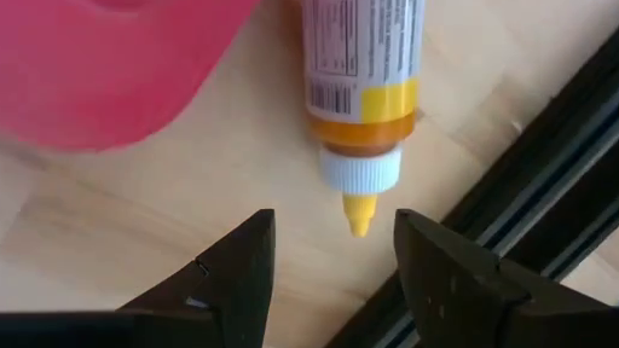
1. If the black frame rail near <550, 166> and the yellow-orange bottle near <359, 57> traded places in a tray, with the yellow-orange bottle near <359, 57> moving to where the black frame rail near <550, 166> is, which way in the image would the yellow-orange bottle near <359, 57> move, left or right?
right
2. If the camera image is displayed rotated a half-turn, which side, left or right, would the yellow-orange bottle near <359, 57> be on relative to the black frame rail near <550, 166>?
right
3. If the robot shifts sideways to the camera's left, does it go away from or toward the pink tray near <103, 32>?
toward
